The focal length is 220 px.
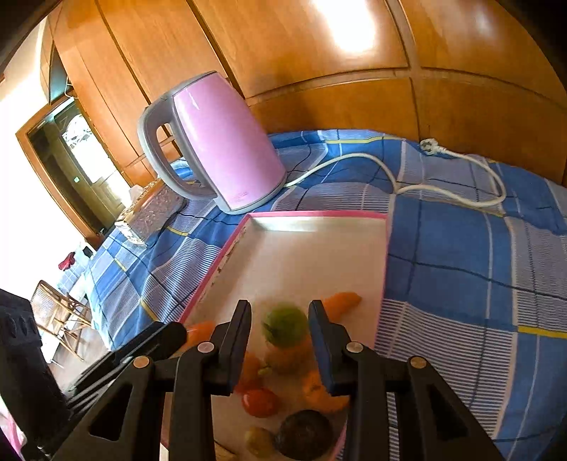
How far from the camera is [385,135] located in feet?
1.105

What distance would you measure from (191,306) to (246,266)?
0.087 meters

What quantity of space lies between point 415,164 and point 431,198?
10.3 centimetres

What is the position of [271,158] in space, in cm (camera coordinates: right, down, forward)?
(-1.3, -14.8, 34.4)

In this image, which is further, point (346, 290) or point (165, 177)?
point (165, 177)

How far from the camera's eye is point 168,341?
12.1 centimetres

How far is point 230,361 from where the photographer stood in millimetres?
73

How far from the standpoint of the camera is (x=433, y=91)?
22.8 centimetres

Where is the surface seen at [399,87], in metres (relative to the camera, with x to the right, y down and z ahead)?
(0.210, -0.280, 0.261)

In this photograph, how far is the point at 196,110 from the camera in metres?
0.250

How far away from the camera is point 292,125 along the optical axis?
438mm

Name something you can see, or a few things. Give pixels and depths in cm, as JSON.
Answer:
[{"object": "green fruit", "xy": [285, 326], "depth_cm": 15.2}]

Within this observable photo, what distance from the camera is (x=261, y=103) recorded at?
1.390 ft

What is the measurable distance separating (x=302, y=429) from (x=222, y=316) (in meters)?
0.155

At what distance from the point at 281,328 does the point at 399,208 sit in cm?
19.5

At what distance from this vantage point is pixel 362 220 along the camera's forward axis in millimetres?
224

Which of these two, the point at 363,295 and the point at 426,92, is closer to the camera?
the point at 363,295

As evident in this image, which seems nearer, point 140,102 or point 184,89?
point 184,89
